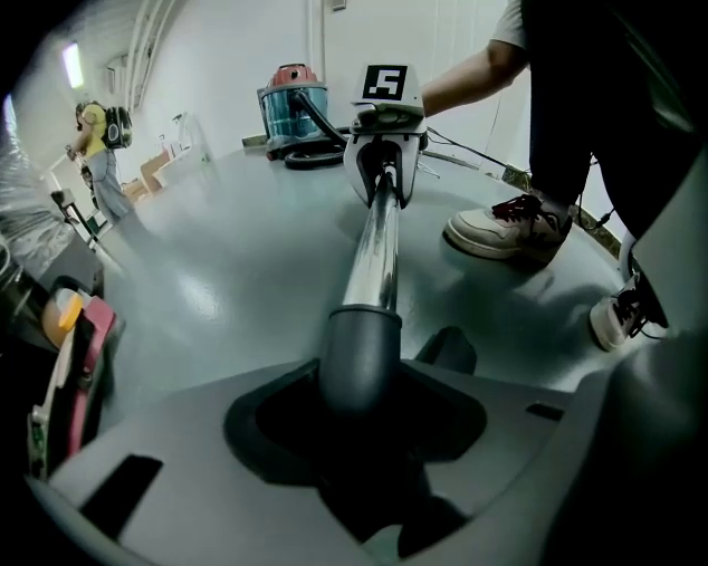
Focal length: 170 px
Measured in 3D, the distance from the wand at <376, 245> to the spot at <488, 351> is 18 cm.
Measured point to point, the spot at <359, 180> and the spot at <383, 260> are 15 cm apart.
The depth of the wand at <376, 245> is 12 cm.
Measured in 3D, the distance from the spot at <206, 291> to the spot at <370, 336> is 26 cm.
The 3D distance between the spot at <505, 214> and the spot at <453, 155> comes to 80 cm.
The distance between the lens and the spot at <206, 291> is 21 cm.
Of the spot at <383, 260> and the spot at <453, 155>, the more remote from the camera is the spot at <453, 155>.
